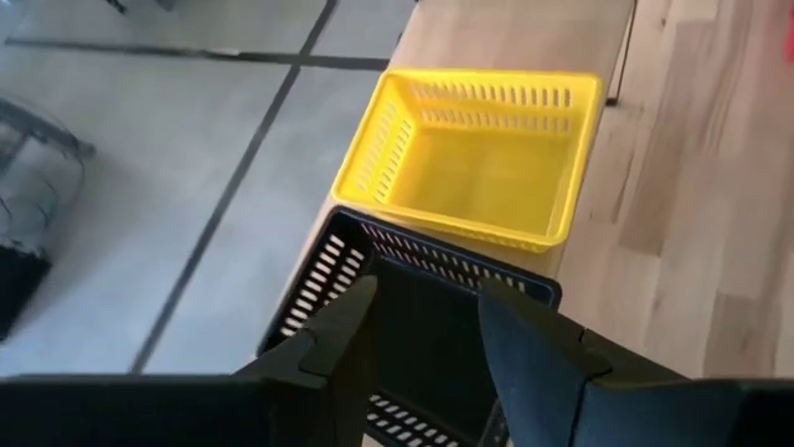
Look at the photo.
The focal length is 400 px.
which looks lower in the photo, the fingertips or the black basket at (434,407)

The black basket at (434,407).

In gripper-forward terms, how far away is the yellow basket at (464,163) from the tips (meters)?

Around 0.26 meters.

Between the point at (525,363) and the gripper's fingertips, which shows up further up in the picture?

The gripper's fingertips.

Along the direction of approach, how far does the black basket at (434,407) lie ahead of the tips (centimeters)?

Around 10 centimeters.

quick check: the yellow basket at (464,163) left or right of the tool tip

Right.

